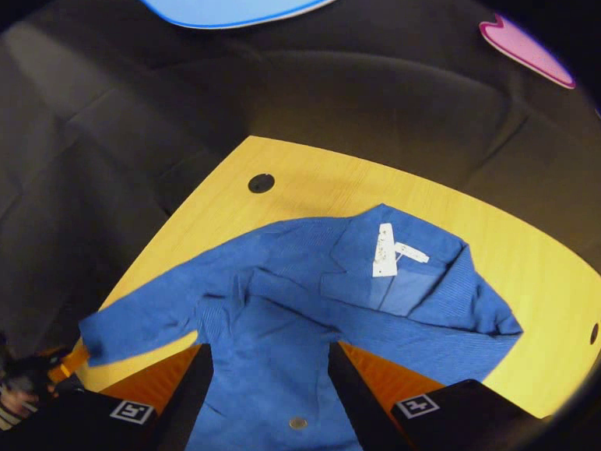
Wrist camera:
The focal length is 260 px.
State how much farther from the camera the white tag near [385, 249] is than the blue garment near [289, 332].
2 in
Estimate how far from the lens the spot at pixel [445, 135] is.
12 in
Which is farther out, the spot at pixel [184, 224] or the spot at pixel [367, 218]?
the spot at pixel [184, 224]
